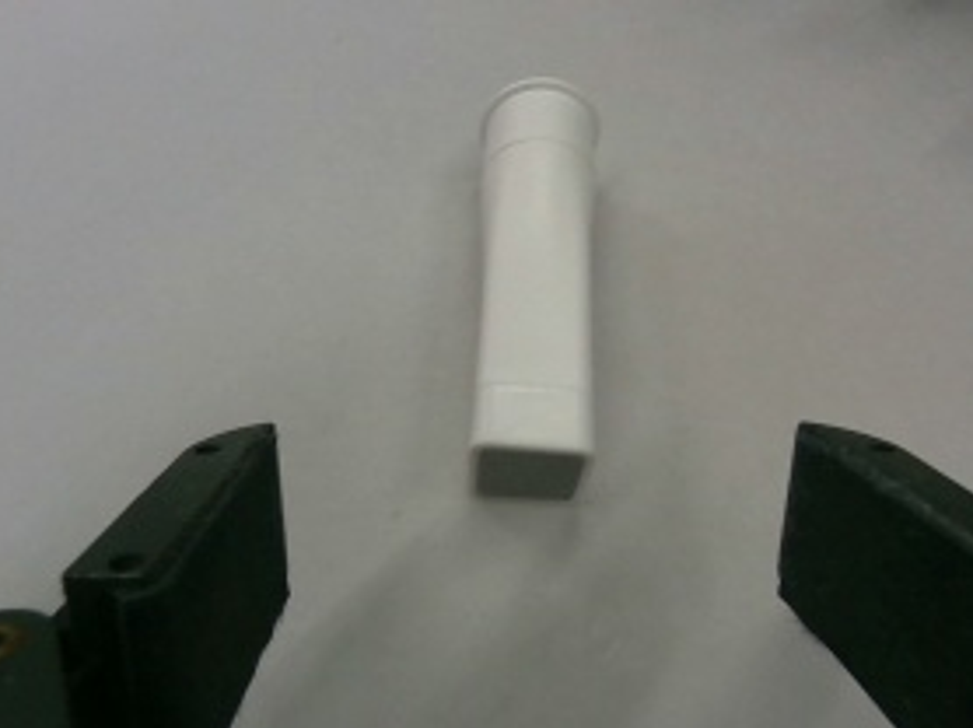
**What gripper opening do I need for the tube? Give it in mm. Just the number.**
19

